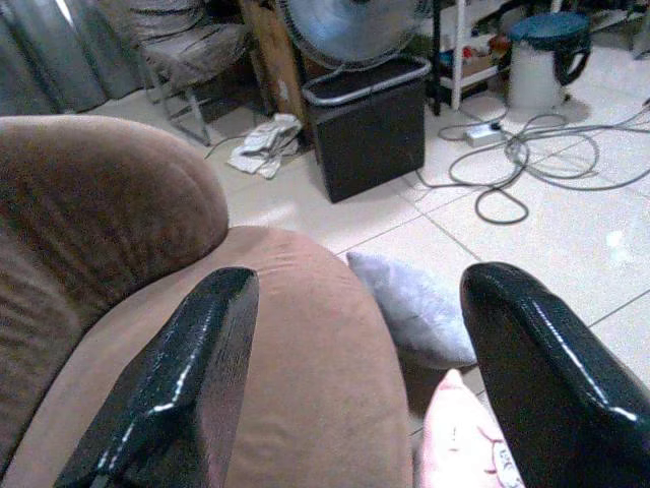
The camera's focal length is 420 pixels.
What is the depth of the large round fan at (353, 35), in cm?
128.8
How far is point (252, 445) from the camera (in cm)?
46.6
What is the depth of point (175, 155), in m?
0.700
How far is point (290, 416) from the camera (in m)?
0.487
